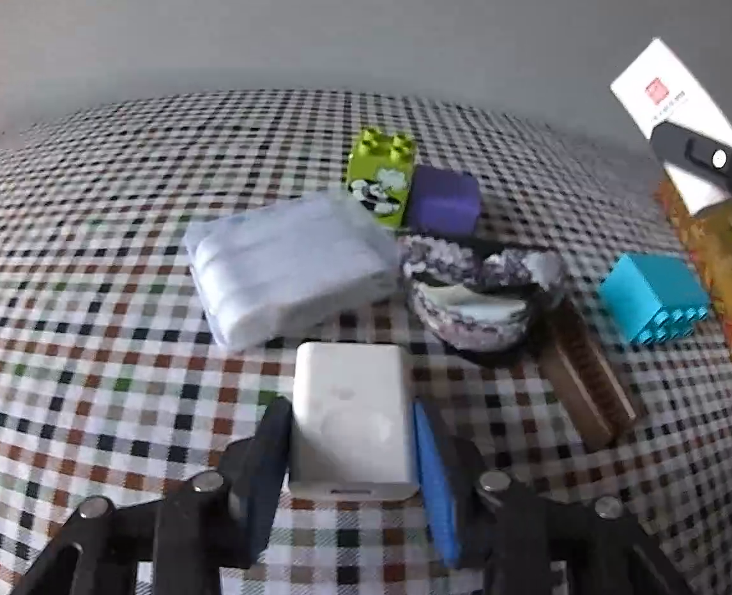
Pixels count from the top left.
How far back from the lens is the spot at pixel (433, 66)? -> About 34.5 cm.
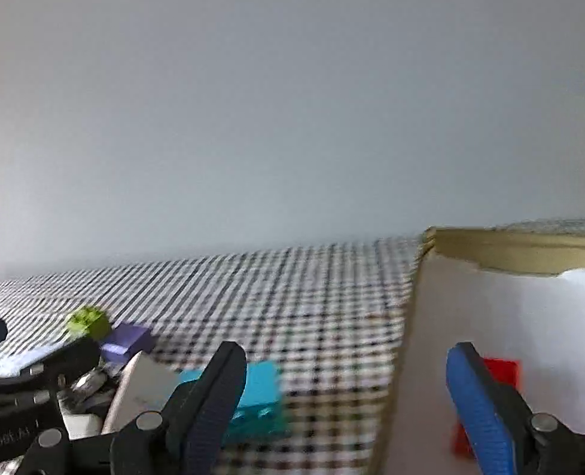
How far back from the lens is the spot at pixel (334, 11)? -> About 37.2 cm.
